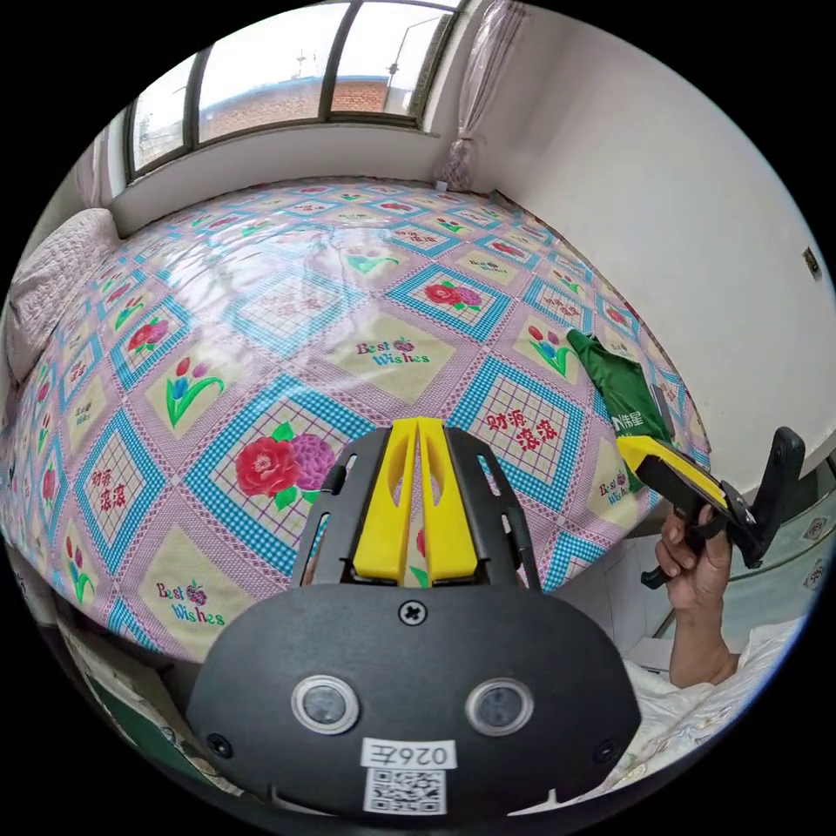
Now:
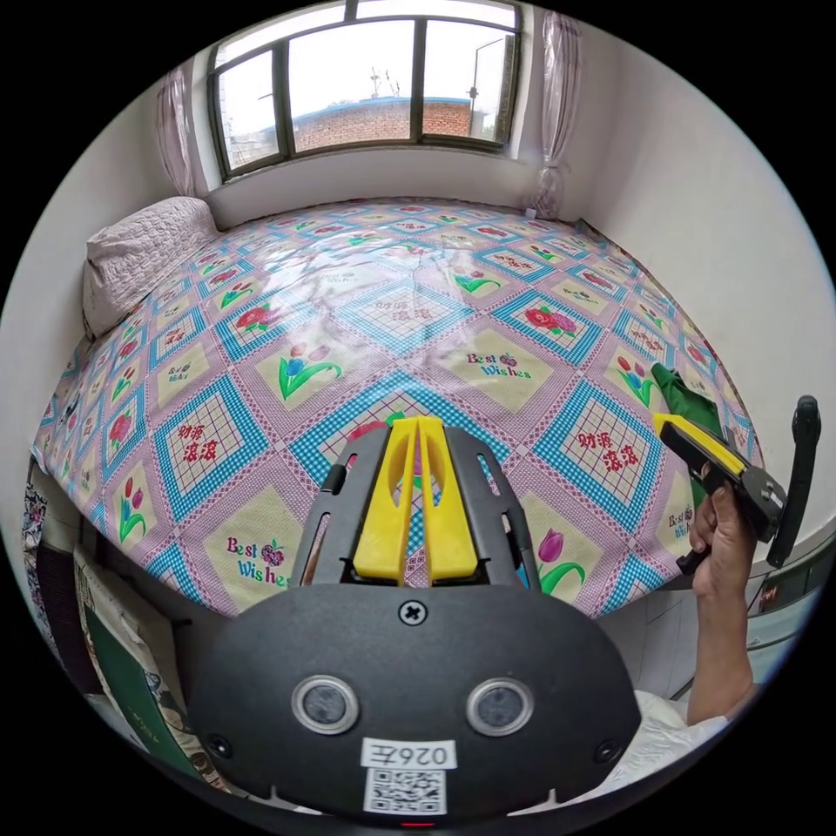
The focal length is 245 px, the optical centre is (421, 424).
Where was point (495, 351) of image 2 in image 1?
[389, 337]
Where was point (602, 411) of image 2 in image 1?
[512, 387]
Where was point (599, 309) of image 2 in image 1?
[508, 279]
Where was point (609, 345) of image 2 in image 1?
[518, 315]
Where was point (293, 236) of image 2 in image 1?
[188, 234]
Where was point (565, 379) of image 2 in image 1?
[469, 357]
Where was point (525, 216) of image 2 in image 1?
[435, 189]
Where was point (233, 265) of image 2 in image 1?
[129, 277]
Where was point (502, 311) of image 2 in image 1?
[398, 290]
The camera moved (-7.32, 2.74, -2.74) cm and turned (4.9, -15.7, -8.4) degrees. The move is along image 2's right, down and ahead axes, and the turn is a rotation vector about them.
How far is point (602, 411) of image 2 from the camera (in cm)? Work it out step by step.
In image 1: (512, 387)
Lens distortion: too large to triangulate
Depth ≈ 44.8 cm
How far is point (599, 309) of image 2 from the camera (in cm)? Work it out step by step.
In image 1: (508, 279)
Lens distortion: too large to triangulate
Depth ≈ 66.4 cm
